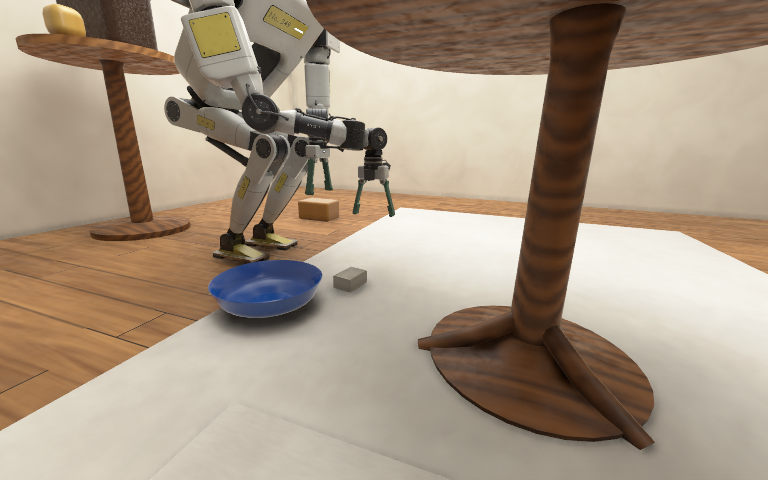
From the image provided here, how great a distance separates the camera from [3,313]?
891 millimetres

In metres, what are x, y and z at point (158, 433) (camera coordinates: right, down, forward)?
(-0.358, 0.307, 0.511)

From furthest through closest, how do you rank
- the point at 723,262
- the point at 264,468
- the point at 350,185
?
1. the point at 350,185
2. the point at 723,262
3. the point at 264,468

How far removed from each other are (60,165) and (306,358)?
76.76 inches

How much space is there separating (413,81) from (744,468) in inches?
121.39

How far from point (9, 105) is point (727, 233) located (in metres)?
3.89

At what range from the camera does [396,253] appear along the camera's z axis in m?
1.39

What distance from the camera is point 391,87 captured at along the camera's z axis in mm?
3049

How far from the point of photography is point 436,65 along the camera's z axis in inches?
34.66

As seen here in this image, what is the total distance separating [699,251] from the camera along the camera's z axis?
4.946 feet

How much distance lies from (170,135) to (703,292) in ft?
9.63

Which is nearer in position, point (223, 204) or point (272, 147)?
point (272, 147)

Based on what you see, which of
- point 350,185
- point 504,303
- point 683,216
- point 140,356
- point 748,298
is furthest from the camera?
point 350,185

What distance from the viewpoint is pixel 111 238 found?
154.1 cm

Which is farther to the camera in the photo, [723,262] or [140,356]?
[723,262]

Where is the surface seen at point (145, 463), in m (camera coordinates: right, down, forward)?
(-0.343, 0.321, 0.463)

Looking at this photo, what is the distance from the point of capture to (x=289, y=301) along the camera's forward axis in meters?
0.80

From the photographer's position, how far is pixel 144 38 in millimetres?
1485

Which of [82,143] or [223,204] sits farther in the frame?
[223,204]

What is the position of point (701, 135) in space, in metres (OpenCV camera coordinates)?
(2.339, -0.770, 2.374)

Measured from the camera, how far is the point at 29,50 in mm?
1356

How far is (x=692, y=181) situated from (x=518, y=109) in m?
1.41

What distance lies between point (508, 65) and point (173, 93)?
230.7 cm
